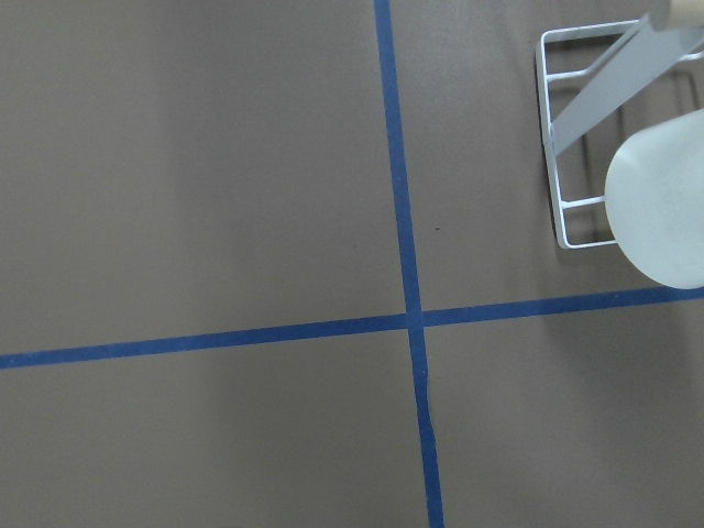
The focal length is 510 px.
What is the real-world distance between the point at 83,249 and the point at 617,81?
0.33 meters

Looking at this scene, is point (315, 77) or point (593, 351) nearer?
point (593, 351)

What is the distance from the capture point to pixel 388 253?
1.073ft

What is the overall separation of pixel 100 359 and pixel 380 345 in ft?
0.63

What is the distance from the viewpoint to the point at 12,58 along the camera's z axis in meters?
0.36

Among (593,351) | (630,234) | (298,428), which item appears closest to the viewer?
(630,234)

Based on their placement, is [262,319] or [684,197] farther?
[262,319]

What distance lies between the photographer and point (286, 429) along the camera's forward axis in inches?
13.11

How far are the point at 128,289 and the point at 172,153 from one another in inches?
3.84

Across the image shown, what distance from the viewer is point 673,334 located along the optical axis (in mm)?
307

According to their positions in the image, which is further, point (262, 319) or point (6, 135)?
point (6, 135)

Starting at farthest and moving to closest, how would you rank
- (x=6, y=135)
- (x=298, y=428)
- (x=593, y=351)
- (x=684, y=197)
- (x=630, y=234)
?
(x=6, y=135) > (x=298, y=428) > (x=593, y=351) > (x=630, y=234) > (x=684, y=197)

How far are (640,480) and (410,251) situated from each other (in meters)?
0.20

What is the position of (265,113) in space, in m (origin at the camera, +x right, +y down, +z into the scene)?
(-0.058, -0.099, 0.337)

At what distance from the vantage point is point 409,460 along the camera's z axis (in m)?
0.32

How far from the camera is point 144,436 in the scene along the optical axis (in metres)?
0.34

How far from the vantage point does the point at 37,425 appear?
35.3 centimetres

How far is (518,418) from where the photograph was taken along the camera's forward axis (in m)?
0.32

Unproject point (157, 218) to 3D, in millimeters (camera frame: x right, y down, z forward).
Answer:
(-132, -30, 345)

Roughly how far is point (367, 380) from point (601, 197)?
0.18 meters

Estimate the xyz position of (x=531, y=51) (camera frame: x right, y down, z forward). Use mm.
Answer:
(112, -133, 319)

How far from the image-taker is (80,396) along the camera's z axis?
350mm

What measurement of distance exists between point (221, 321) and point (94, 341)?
92 millimetres
